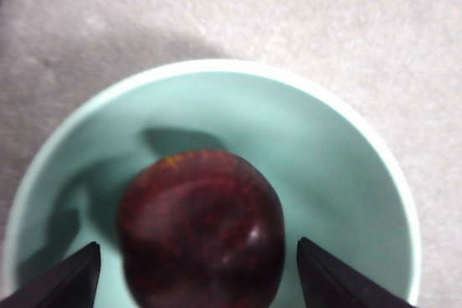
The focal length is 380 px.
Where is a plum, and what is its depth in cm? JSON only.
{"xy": [202, 243], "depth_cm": 10.6}
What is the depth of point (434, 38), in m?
0.17
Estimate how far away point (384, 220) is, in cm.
12.1
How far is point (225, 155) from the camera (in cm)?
12.0
